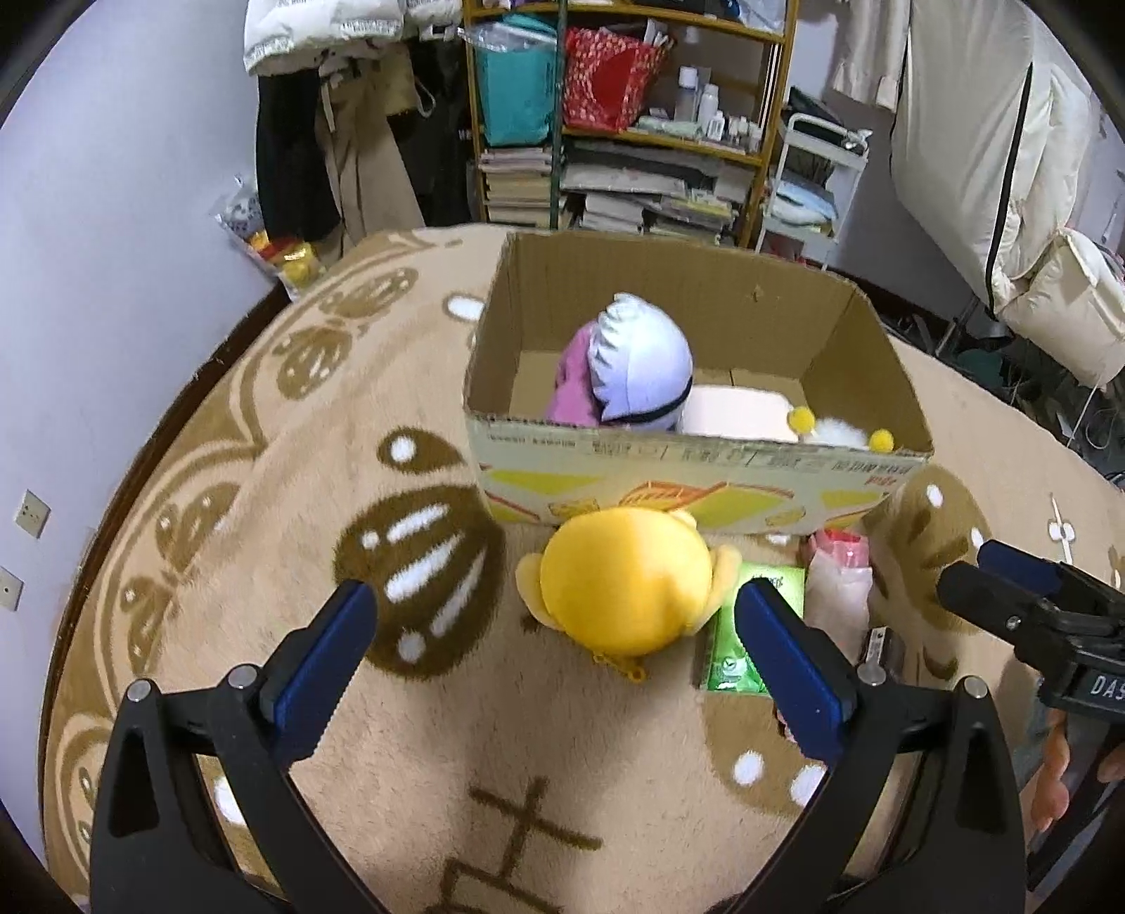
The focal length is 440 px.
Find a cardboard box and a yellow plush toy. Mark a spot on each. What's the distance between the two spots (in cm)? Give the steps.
Cardboard box: at (799, 331), depth ≈ 28.2 cm
Yellow plush toy: at (631, 582), depth ≈ 20.4 cm
Difference across the image ≈ 21.5 cm
Depth difference = 28.2 - 20.4 = 7.8 cm
Straight-line distance = √(difference across the image² + depth difference²) = √(21.5² + 7.8²) = 22.9 cm
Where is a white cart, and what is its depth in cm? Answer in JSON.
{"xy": [853, 163], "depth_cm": 60.0}
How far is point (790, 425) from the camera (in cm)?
23.7
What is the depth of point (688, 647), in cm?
22.7
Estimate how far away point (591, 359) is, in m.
0.203
